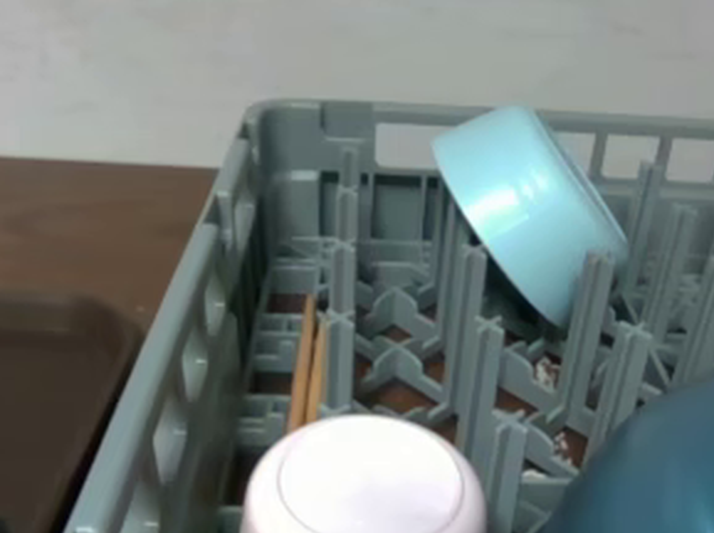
<question>To keep a napkin apart from the blue cup, which side of the photo, left or right, should it be placed on?</question>
<answer>left</answer>
<question>Suppose the robot wants the blue cup dead centre in its view. Should it rotate the camera right or left?</question>
<answer>right</answer>
